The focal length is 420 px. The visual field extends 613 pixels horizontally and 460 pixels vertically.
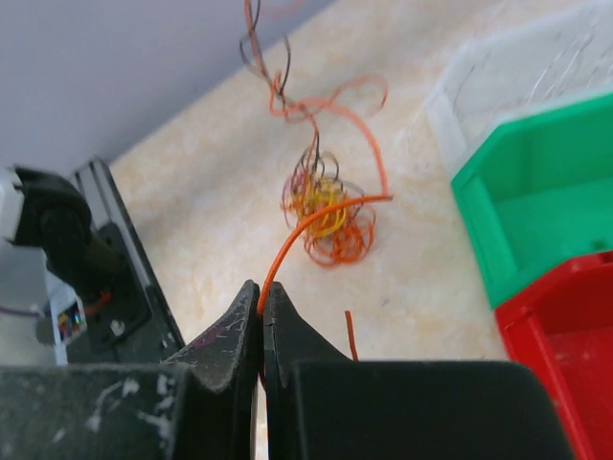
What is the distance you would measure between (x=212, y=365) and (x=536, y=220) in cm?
33.4

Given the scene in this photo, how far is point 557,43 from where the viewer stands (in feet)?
1.24

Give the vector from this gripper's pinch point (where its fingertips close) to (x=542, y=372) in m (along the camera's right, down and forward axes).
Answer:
(0.145, 0.057, 0.088)

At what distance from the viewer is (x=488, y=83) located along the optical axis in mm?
409

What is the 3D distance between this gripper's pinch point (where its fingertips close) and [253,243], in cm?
29.4

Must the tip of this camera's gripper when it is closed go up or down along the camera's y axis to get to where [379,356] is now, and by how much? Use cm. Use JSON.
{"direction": "down", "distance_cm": 7.5}

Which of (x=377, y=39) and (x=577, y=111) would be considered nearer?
(x=577, y=111)

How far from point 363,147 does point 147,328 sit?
30.4 cm

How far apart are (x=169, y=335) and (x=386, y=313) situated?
0.697 feet

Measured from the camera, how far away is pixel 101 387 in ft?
0.10

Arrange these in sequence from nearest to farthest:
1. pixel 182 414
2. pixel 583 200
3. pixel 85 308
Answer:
pixel 182 414 < pixel 583 200 < pixel 85 308

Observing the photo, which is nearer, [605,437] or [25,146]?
[605,437]

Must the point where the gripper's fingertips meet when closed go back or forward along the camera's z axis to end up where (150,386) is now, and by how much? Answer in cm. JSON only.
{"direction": "back", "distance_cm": 11.7}

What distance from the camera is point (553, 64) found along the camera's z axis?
391 millimetres

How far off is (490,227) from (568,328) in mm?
80

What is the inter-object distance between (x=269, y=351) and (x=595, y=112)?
1.027ft

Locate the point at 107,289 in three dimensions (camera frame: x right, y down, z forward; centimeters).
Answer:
(-22.5, 6.8, 45.1)

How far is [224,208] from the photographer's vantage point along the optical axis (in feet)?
1.62

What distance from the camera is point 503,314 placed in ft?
0.89

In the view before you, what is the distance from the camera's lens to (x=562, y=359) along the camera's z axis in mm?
274

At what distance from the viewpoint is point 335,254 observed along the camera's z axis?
0.39m

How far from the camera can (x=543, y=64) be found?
0.39m

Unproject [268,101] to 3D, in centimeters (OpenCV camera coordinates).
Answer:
(-5.7, -18.9, 60.7)

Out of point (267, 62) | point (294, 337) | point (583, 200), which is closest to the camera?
point (294, 337)

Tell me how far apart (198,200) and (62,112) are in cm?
32.0

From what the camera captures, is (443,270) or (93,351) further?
(93,351)

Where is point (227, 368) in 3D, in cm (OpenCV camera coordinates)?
(-1.4, 2.4, 7.1)
